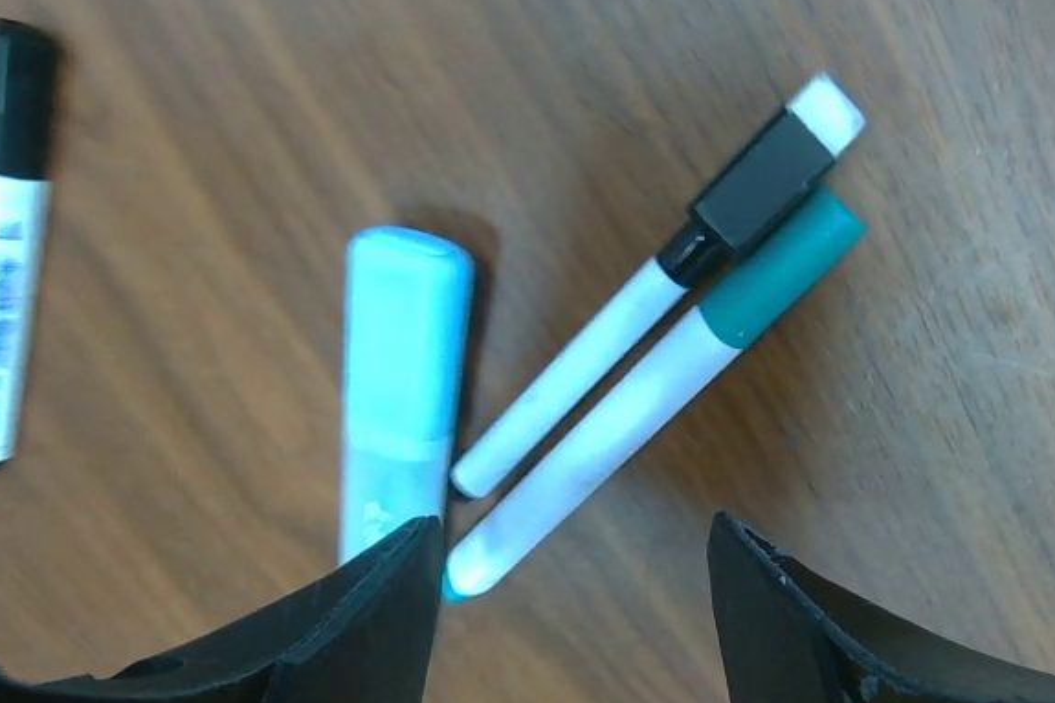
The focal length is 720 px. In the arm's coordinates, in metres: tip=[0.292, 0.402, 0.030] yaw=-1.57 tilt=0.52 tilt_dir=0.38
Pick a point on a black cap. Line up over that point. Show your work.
Black cap: pixel (21, 54)
Spot straight below the gripper: (582, 507)
Gap right in the picture ≈ -0.117 m
Gap up in the picture ≈ 0.091 m
Picture right, in the arm's axes = (cos(yaw), sin(yaw)) = (cos(-1.57), sin(-1.57)) = (0.001, -1.000)
Picture up, in the arm's axes = (-sin(yaw), cos(yaw)) = (1.000, 0.001)
Move = gap right * picture right + gap up * picture up = -0.117 * (0.001, -1.000) + 0.091 * (1.000, 0.001) = (0.091, 0.117) m
New position = tip + move = (0.292, 0.402) + (0.091, 0.117) = (0.383, 0.519) m
Length of the move = sqrt(0.091^2 + 0.117^2) = 0.148 m
Lined up before moving (within 0.02 m)? 0.148 >= 0.02, so no
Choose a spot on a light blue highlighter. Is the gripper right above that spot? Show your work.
Light blue highlighter: pixel (408, 279)
Spot straight below the gripper: (582, 507)
Gap right in the picture ≈ -0.031 m
Gap up in the picture ≈ 0.050 m
Picture right, in the arm's axes = (cos(yaw), sin(yaw)) = (cos(-1.57), sin(-1.57)) = (0.001, -1.000)
Picture up, in the arm's axes = (-sin(yaw), cos(yaw)) = (1.000, 0.001)
Move = gap right * picture right + gap up * picture up = -0.031 * (0.001, -1.000) + 0.050 * (1.000, 0.001) = (0.050, 0.031) m
New position = tip + move = (0.292, 0.402) + (0.050, 0.031) = (0.342, 0.433) m
Length of the move = sqrt(0.050^2 + 0.031^2) = 0.059 m
Lined up (within 0.02 m)? 0.059 >= 0.02, so no
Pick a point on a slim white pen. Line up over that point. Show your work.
Slim white pen: pixel (775, 173)
Spot straight below the gripper: (582, 507)
Gap right in the picture ≈ 0.034 m
Gap up in the picture ≈ 0.069 m
Picture right, in the arm's axes = (cos(yaw), sin(yaw)) = (cos(-1.57), sin(-1.57)) = (0.001, -1.000)
Picture up, in the arm's axes = (-sin(yaw), cos(yaw)) = (1.000, 0.001)
Move = gap right * picture right + gap up * picture up = 0.034 * (0.001, -1.000) + 0.069 * (1.000, 0.001) = (0.069, -0.034) m
New position = tip + move = (0.292, 0.402) + (0.069, -0.034) = (0.361, 0.368) m
Length of the move = sqrt(0.069^2 + (-0.034)^2) = 0.077 m
Lined up before moving (within 0.02 m)? 0.077 >= 0.02, so no
